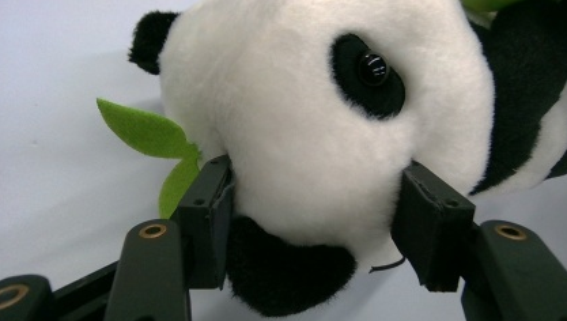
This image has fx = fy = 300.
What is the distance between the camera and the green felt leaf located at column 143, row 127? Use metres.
roughly 0.104 metres
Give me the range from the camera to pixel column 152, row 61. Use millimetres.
roughly 118 millimetres
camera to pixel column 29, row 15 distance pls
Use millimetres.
roughly 161 millimetres
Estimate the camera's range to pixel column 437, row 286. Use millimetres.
roughly 70 millimetres
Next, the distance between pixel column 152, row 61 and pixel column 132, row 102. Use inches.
roughly 1.9 inches
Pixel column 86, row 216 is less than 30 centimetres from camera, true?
yes
